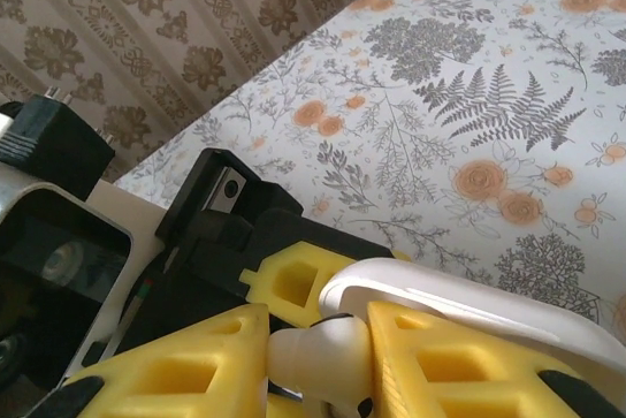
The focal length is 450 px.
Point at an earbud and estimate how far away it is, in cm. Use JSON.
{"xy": [321, 361], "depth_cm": 7.4}
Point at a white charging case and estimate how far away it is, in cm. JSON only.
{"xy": [554, 331], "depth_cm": 7.6}
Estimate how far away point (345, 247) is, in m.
0.114
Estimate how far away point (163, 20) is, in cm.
60.9
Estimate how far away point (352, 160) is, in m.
0.441
